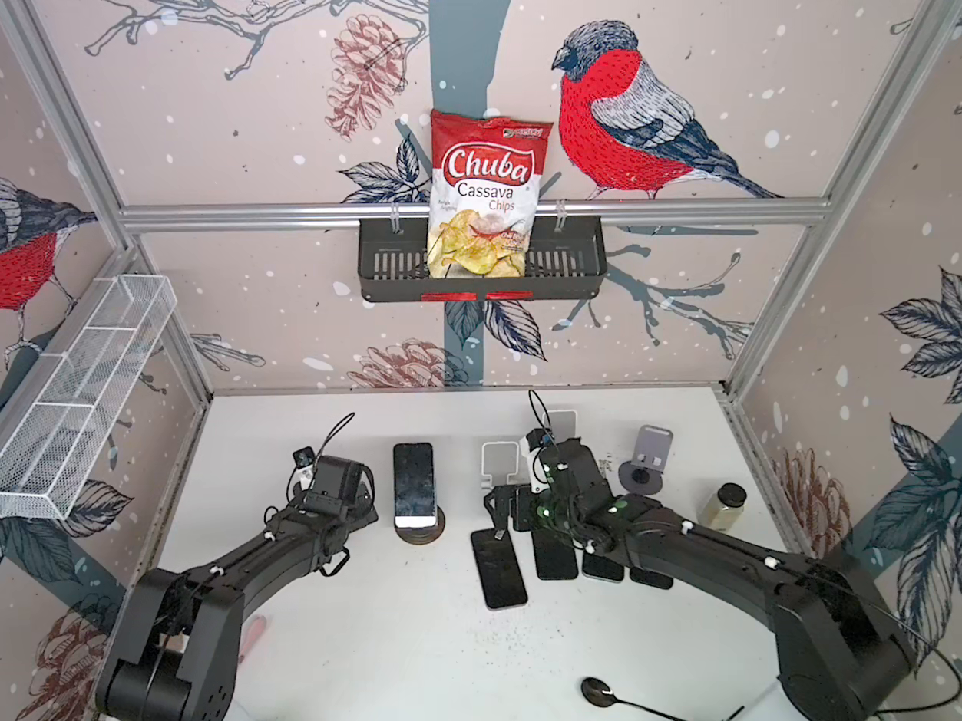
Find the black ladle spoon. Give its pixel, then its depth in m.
(596, 692), 0.810 m
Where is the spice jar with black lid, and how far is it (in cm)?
(722, 511), 94.1 cm
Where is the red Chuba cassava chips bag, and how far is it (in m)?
(484, 172), 0.844 m
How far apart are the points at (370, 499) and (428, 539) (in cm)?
16.1
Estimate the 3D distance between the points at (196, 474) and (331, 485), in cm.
51.8
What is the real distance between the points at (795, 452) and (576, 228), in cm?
60.1
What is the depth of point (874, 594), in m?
0.477
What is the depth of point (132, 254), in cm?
97.1
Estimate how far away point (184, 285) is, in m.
1.071
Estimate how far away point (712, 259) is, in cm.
104.5
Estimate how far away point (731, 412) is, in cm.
122.9
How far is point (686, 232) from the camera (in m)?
1.032
